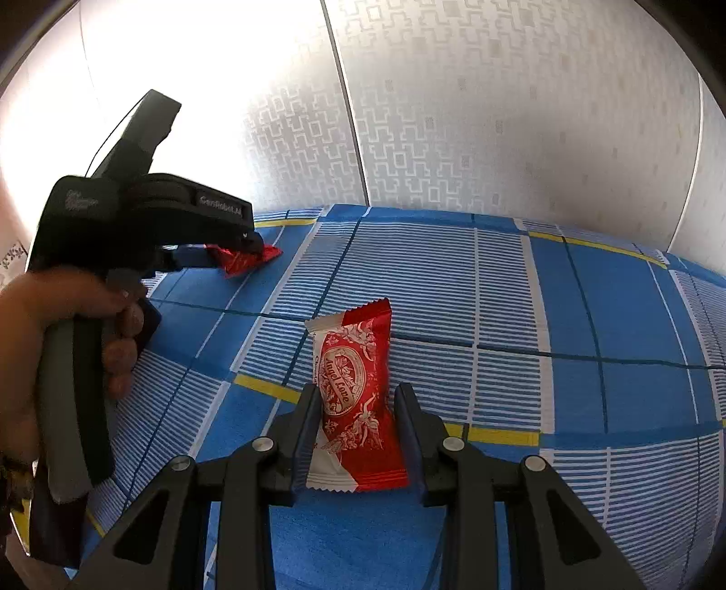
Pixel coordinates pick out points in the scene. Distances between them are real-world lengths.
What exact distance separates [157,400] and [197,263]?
0.376 feet

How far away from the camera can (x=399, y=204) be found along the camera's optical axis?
27.4 centimetres

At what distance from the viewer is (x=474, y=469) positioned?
62 millimetres

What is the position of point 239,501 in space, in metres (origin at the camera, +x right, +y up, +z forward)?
(-0.027, -0.043, 0.050)

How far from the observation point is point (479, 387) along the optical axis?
12.5 centimetres

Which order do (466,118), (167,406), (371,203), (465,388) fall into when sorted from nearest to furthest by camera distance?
(465,388) → (167,406) → (466,118) → (371,203)

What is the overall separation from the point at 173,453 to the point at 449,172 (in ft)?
1.021

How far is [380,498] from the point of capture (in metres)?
0.100

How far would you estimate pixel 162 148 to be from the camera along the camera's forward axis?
10.33 inches

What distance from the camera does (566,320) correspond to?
0.136 meters

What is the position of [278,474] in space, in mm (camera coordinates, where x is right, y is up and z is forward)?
(-22, -43, 66)

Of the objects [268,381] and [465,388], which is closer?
[465,388]

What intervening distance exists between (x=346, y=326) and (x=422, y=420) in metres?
0.055

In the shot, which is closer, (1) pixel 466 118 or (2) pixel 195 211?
(2) pixel 195 211

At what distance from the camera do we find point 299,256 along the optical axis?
21.6 centimetres

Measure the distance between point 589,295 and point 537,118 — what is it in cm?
15.8

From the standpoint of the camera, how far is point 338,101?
201 mm

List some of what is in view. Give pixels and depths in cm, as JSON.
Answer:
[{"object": "red-and-white wafer pack", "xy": [354, 390], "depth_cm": 11.1}]
